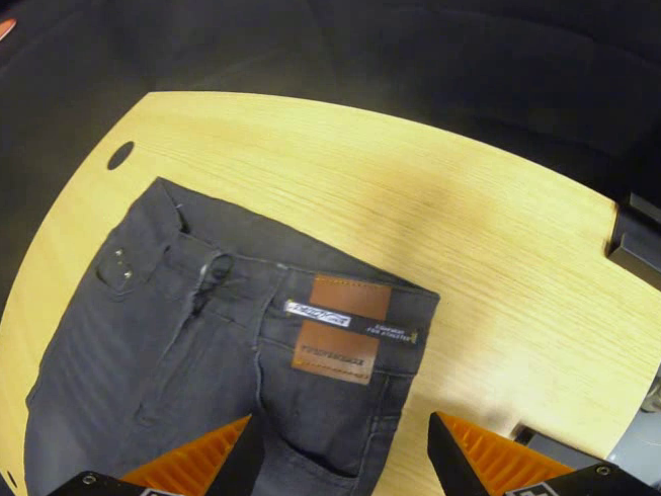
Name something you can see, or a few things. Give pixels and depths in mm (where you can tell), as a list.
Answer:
- jeans (214, 359): 205 mm
- wooden table (495, 237): 200 mm
- dark box (652, 243)
- waist (295, 295): 214 mm

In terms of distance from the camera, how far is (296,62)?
61.4 centimetres

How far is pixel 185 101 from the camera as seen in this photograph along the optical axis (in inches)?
16.05

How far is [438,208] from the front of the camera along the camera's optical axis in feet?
0.727

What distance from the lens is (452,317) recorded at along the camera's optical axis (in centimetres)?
18.3

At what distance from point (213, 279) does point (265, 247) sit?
0.162 feet

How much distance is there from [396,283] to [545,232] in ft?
0.378

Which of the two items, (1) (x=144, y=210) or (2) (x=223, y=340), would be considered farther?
(1) (x=144, y=210)

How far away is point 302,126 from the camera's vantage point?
0.989ft

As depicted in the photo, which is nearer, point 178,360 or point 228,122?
point 178,360

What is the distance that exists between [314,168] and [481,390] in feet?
0.745

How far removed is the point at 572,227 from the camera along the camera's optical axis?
187 mm

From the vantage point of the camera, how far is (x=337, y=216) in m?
0.240

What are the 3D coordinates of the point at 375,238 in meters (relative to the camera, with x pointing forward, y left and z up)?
(0.224, -0.031, 0.008)

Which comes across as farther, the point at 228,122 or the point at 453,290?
the point at 228,122

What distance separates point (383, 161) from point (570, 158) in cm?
82.4

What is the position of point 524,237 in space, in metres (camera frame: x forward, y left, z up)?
(0.194, -0.132, 0.012)

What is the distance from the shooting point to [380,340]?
7.34 inches
